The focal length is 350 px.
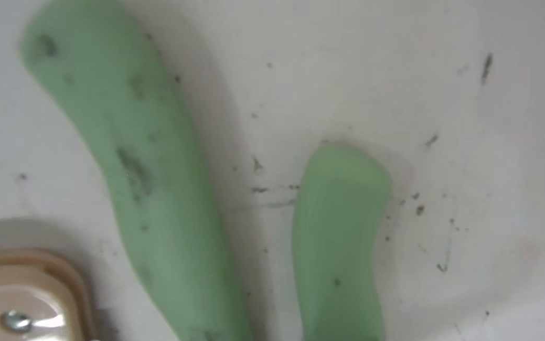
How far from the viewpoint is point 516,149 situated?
0.220ft

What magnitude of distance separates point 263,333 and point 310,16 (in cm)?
7.1

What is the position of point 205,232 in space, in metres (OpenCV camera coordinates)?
(-0.012, 0.011, 0.070)

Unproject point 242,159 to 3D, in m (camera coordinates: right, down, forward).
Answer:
(-0.005, -0.002, 0.073)

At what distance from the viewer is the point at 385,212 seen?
7.5 cm

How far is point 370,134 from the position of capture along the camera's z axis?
0.07m

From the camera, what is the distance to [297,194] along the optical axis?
0.243 ft

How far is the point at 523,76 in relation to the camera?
61 mm

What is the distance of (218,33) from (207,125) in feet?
0.05

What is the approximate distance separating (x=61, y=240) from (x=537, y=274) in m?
0.11

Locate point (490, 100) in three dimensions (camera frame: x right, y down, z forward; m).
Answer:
(0.043, -0.013, 0.064)

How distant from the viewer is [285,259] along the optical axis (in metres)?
0.08

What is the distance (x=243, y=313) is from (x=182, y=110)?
44 millimetres

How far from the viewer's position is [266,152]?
0.235 ft

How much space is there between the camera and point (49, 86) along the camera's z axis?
61 millimetres

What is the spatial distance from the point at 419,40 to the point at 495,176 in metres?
0.03

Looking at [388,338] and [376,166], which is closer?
[376,166]

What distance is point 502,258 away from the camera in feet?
0.26

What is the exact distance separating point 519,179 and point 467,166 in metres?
0.01

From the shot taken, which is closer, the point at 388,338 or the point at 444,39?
the point at 444,39
